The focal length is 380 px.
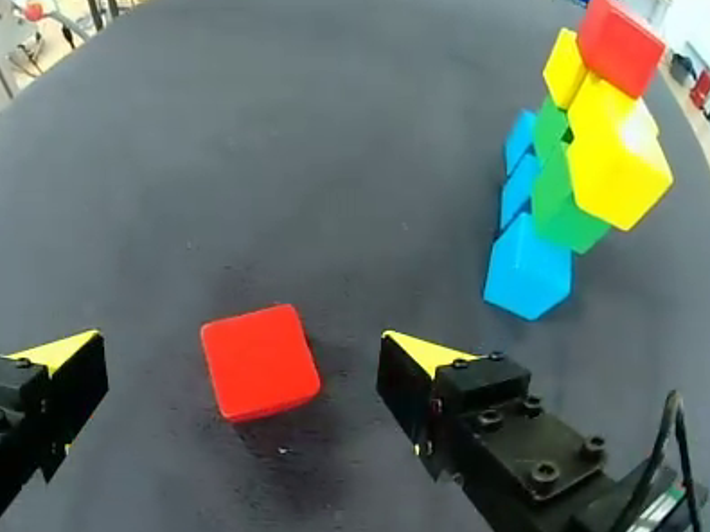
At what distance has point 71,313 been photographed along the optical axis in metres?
0.124

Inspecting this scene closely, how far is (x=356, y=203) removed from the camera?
0.178 meters

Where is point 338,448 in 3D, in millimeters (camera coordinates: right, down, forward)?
(-2, 66, 126)

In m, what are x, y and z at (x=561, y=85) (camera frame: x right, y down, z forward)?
(0.104, -0.076, 0.146)

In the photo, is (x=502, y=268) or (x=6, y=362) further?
(x=502, y=268)

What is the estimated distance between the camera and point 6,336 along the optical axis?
0.110 metres

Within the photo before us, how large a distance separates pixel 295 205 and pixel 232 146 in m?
0.050

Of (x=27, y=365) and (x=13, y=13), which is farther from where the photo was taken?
(x=13, y=13)

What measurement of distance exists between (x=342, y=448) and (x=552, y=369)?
10.0cm

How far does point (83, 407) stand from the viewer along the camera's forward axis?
0.254 ft

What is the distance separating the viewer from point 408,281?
0.163 metres

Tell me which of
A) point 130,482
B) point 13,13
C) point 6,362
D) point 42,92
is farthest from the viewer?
point 13,13

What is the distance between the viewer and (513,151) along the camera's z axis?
0.207 m

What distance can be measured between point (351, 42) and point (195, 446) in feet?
0.902

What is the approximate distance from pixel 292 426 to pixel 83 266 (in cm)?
11.1

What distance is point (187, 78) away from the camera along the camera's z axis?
20.4 cm

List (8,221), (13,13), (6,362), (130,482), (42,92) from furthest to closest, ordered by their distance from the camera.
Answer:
(13,13)
(42,92)
(8,221)
(130,482)
(6,362)

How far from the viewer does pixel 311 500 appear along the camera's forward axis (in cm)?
11.6

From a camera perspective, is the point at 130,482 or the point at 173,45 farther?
the point at 173,45

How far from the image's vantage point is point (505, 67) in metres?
0.276

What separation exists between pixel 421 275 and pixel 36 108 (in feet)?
0.856

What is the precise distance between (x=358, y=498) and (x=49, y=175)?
21.4 cm

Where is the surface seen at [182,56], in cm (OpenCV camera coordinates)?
(-11.5, -14.6, 21.5)
